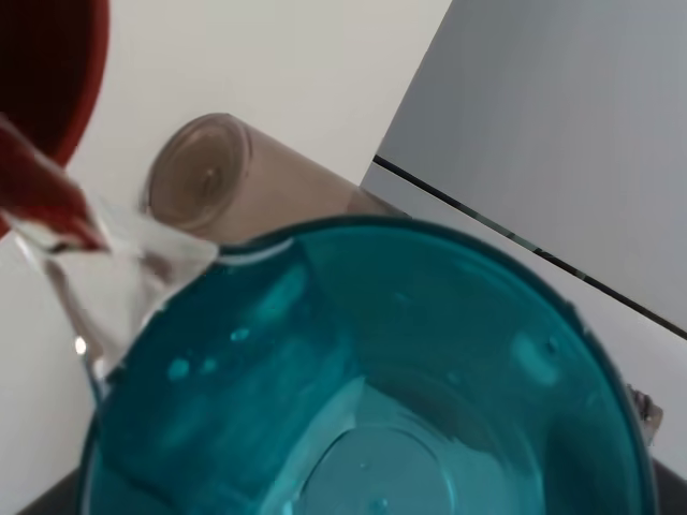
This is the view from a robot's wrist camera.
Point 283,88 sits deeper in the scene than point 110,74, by 9 centimetres.
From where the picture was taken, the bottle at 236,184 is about 30 centimetres away.
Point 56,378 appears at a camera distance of 32 centimetres.
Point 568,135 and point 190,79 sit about 36 centimetres from each other.
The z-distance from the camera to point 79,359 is 32 centimetres.
